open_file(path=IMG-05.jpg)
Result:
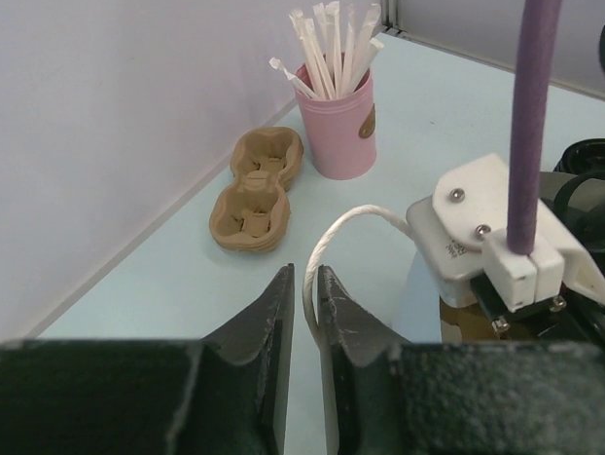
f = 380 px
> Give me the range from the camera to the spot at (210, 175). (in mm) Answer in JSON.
{"result_mm": 680}
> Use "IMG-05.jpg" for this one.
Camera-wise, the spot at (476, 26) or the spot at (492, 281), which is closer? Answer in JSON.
{"result": "spot at (492, 281)"}
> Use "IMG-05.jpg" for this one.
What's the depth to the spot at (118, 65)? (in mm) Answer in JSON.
{"result_mm": 488}
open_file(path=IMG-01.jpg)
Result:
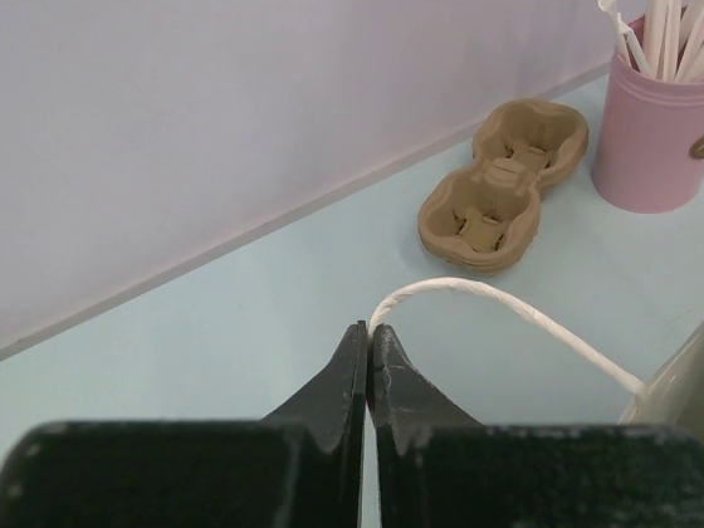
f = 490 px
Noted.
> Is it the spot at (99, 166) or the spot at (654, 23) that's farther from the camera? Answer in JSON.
{"result": "spot at (99, 166)"}
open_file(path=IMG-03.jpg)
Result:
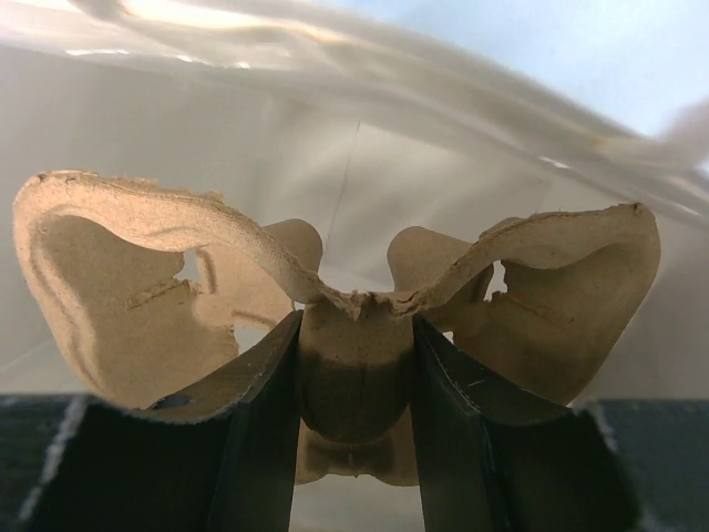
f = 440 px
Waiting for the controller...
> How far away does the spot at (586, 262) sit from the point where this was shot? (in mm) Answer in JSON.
{"result_mm": 140}
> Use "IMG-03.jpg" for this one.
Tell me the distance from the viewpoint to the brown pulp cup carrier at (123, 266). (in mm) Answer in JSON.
{"result_mm": 138}
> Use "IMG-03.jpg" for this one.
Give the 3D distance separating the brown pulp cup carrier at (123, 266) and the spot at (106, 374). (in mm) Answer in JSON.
{"result_mm": 38}
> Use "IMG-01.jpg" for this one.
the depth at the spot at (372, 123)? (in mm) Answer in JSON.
{"result_mm": 582}
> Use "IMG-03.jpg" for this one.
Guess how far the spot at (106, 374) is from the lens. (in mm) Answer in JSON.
{"result_mm": 145}
